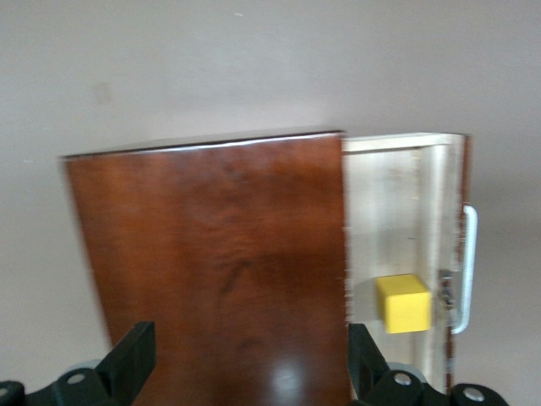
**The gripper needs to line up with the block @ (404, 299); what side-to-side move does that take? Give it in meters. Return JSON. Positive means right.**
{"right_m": 0.157}

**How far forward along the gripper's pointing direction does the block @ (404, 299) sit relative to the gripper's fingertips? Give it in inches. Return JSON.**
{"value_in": 7.8}

